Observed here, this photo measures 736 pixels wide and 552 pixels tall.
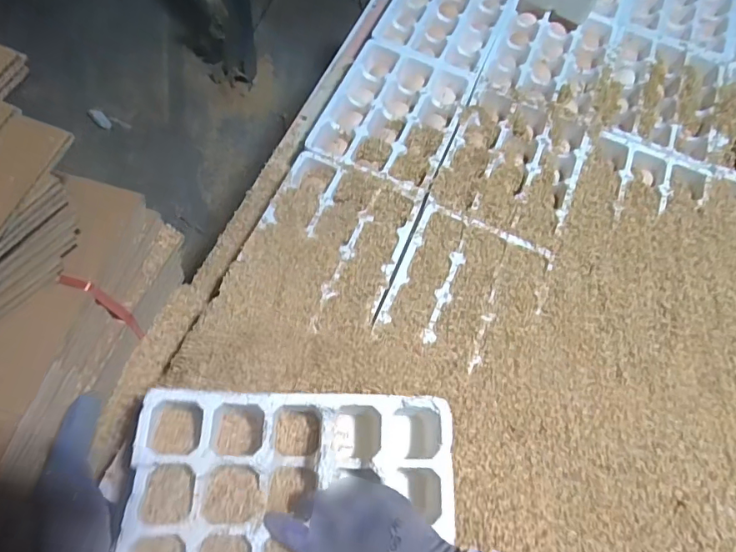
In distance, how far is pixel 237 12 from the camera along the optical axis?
1.479 meters

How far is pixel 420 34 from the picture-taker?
0.790 meters

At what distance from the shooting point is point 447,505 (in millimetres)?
445

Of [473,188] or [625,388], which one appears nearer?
[625,388]

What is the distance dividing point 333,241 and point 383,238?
64mm

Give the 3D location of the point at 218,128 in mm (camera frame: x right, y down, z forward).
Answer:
(-501, -492, 1598)

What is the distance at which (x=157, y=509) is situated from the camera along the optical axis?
420mm

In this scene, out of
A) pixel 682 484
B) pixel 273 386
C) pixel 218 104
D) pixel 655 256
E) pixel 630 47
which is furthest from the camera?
pixel 218 104

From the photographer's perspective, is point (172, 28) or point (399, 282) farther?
point (172, 28)

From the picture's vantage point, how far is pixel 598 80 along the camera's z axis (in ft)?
2.594

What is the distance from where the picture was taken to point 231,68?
160.2 centimetres

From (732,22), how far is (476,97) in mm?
520

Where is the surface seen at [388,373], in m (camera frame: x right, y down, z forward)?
(0.020, 0.102, 0.514)

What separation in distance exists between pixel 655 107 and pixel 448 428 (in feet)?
2.133

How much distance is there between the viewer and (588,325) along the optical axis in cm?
61.1

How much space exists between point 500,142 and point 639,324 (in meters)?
0.312

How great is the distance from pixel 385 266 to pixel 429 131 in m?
0.231

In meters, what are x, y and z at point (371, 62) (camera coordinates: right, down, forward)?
(0.004, -0.336, 0.764)

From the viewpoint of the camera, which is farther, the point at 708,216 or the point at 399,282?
the point at 708,216

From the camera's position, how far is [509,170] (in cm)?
71.7

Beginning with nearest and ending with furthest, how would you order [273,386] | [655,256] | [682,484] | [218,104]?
[273,386] → [682,484] → [655,256] → [218,104]

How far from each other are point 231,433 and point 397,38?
0.659 meters

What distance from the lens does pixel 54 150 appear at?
41.0 cm
